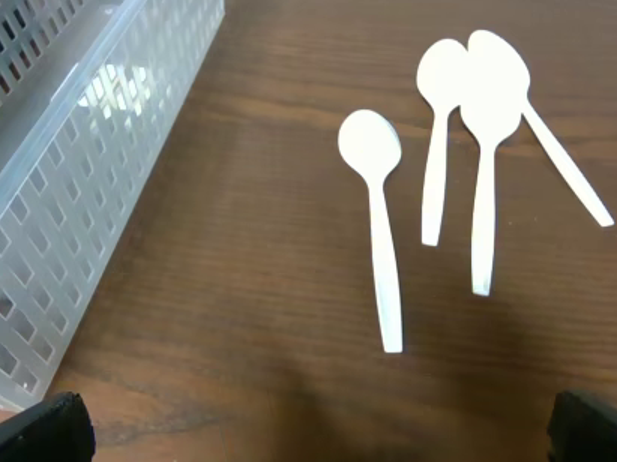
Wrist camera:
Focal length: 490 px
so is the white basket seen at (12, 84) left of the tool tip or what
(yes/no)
Yes.
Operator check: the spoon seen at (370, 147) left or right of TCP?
Relative to my fingers, the spoon seen at (370, 147) is on my right.
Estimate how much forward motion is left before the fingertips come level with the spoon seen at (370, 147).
Measured along the approach axis, the fingertips are short of the spoon seen at (370, 147) by 22.4 cm.
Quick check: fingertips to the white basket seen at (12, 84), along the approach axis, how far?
The along-axis distance from the fingertips to the white basket seen at (12, 84) works out to 25.1 cm.
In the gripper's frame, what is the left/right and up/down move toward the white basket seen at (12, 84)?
To center the white basket seen at (12, 84) on the tool axis, the gripper moves 19.1 cm to the left and 4.1 cm up.
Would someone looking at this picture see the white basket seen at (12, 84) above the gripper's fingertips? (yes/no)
Yes.
